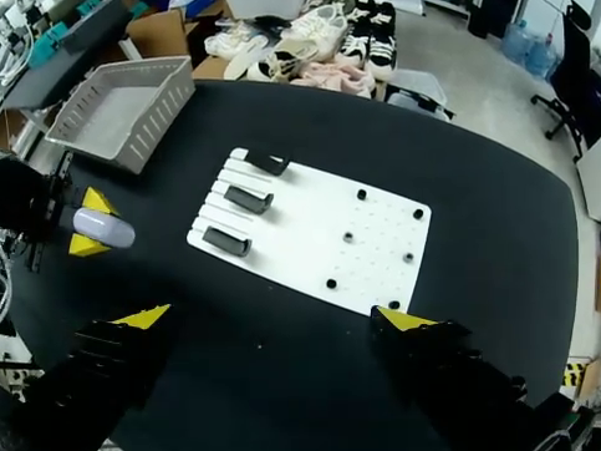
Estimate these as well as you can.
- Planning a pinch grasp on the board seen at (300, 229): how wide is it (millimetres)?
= 158
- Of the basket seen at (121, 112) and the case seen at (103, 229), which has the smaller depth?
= case
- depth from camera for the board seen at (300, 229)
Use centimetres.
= 32.6
